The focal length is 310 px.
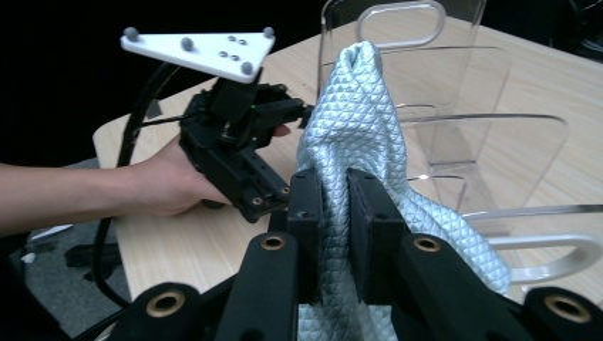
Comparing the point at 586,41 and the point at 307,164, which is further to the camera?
the point at 586,41

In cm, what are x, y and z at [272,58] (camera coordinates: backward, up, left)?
(-51.3, 18.5, 4.8)

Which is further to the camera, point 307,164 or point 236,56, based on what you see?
point 236,56

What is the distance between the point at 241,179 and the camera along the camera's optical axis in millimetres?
202

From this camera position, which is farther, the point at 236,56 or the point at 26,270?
the point at 26,270

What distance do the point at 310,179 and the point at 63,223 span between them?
26.7cm

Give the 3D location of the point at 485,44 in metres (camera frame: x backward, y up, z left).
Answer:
(-0.468, 0.192, -0.282)

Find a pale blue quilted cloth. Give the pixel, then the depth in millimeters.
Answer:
[359,121], 94 millimeters

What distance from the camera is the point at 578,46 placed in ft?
4.721

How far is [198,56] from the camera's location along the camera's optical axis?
0.170 metres

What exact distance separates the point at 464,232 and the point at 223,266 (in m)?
0.217

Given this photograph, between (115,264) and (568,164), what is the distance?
3.834 ft

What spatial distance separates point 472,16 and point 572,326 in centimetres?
29.2

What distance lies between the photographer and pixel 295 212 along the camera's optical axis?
7.5cm

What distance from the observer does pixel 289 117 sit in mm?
268

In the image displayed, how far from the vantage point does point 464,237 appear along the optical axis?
10.2 cm

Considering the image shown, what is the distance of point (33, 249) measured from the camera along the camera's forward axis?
1.119 m

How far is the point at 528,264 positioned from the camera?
241mm
